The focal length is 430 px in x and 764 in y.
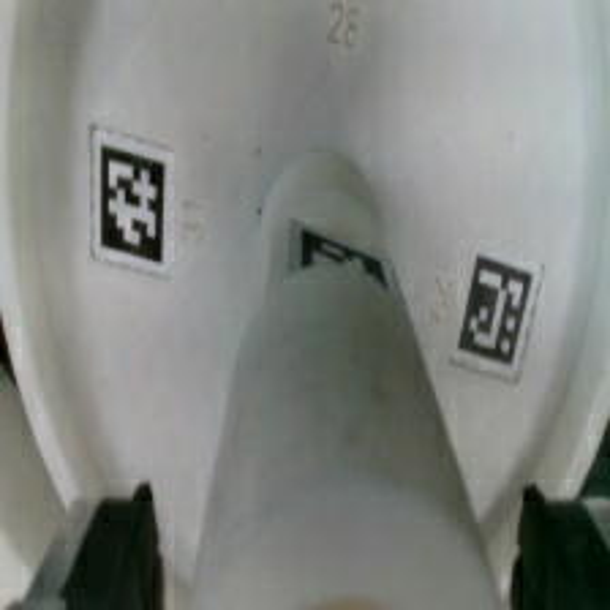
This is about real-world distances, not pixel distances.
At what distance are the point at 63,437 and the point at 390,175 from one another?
121 mm

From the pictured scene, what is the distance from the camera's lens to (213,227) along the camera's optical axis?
141 mm

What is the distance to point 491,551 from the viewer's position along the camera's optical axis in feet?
0.541

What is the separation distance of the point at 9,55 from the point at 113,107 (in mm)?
27

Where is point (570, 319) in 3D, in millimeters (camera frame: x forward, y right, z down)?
(149, 90, 4)

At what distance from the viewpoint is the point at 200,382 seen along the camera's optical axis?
153mm

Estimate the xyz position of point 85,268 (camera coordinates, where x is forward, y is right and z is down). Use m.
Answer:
(0.144, -0.074, -0.006)

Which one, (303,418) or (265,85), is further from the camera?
(265,85)

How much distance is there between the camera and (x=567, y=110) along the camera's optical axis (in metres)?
0.134

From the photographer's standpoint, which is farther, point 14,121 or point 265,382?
point 14,121

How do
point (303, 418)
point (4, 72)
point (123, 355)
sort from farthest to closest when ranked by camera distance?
point (123, 355), point (4, 72), point (303, 418)

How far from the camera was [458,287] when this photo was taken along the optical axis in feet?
0.479

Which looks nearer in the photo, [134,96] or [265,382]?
[265,382]

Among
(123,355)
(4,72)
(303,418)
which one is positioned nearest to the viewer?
(303,418)

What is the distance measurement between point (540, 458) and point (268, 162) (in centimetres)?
11.5

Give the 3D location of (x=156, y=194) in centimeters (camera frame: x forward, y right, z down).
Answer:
(13.9, -4.9, -1.9)

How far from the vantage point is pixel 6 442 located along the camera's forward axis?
150 millimetres

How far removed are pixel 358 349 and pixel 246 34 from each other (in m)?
0.086

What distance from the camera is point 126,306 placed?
147 mm

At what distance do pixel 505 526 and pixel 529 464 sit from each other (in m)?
0.016

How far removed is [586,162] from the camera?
0.137 meters

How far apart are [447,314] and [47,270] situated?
134 mm

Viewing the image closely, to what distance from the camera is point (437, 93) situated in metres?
0.132
